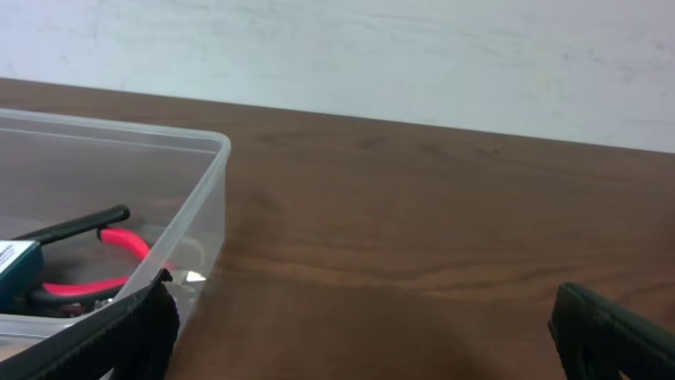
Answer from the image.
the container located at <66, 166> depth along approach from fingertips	8.9 inches
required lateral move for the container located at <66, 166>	Left
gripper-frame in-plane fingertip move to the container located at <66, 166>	Left: 9.8 inches, down: 2.4 inches
